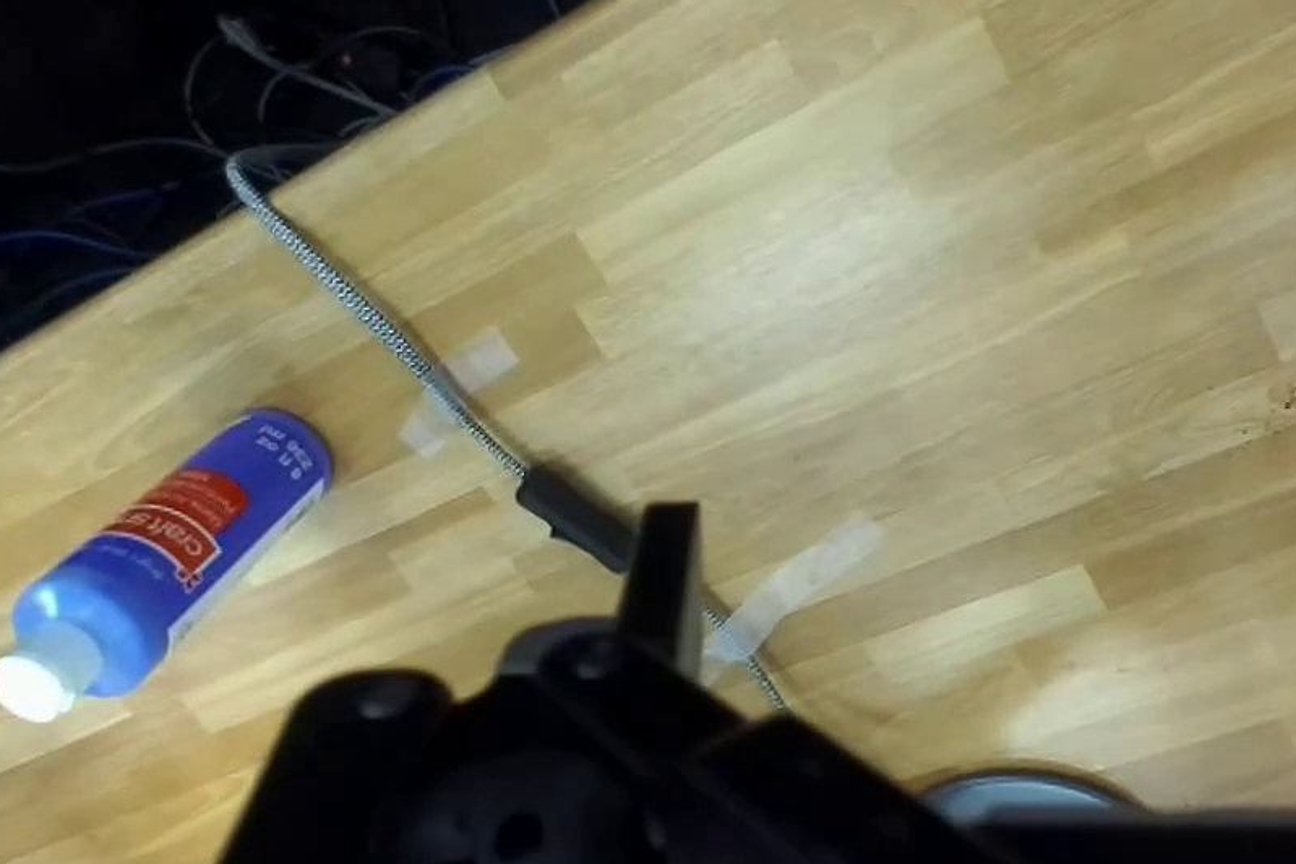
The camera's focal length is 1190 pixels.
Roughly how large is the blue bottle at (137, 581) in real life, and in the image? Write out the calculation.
Real span ≈ 15.7 cm
Opposite edges: (10, 709), (299, 420)
Span in the image = √((299 - 10)² + (709 - 420)²) = 409 px
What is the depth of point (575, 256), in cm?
47.7
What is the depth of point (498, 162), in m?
0.462
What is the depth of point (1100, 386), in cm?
47.4
